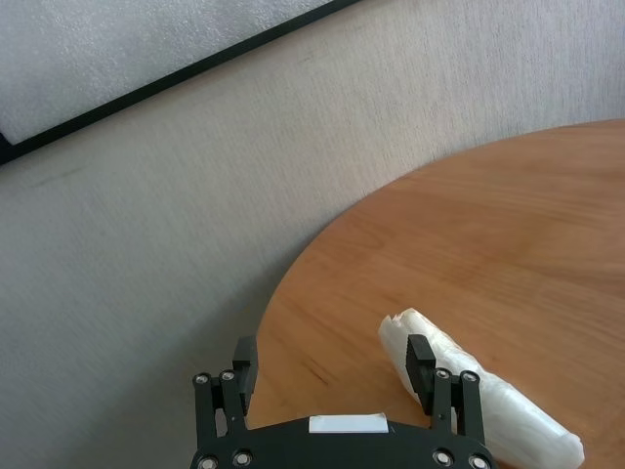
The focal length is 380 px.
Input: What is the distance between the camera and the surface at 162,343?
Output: 54 cm
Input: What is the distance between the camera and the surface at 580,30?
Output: 59 cm
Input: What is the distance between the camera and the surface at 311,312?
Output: 40 cm
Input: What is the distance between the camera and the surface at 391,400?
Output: 28 cm
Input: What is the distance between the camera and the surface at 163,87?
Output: 40 cm
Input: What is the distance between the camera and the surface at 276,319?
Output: 41 cm
